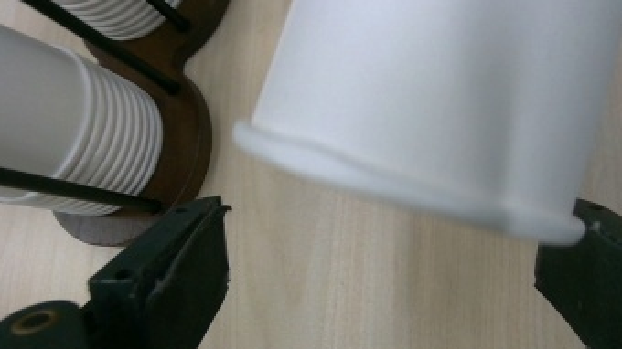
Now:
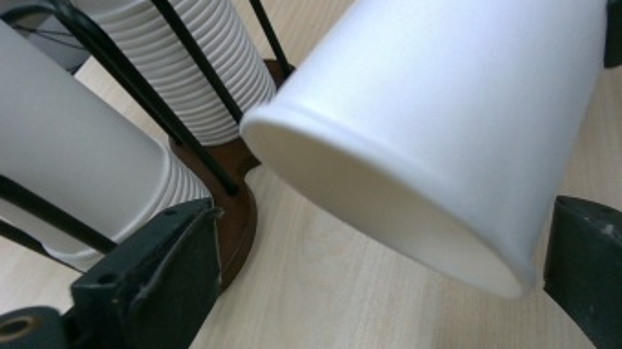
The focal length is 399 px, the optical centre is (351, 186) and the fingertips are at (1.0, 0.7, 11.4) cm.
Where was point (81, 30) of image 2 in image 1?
out of view
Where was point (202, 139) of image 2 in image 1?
[116, 34]
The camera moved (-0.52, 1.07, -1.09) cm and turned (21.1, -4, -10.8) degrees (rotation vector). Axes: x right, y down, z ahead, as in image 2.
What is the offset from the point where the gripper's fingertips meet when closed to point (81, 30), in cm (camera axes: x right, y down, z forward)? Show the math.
Same point in image 1: out of view, so can't triangulate
Estimated depth ≈ 15.3 cm
Right of the camera ≈ -10.5 cm
Down from the camera ≈ -6.1 cm
From the fingertips = (right, down, depth) - fingertips = (-10.5, -6.1, 15.3) - (1.0, 0.7, 11.4) = (-11.5, -6.8, 3.9) cm
Would the fingertips close on that exact spot? no
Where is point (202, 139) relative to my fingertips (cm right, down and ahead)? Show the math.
Same point in image 1: (116, 34)
Lens distortion: small, but the parallax is too slight for a reliable depth
Estimated depth ≈ 25.7 cm
Right of the camera = (x - centre x) * depth / focal length = (202 - 351) * 25.7 / 399 = -9.6 cm
Down from the camera = (y - centre y) * depth / focal length = (139 - 186) * 25.7 / 399 = -3.0 cm
From the fingertips = (right, down, depth) - fingertips = (-9.6, -3.0, 25.7) - (1.0, 0.7, 11.4) = (-10.6, -3.7, 14.3) cm
Would the fingertips close on that exact spot? no
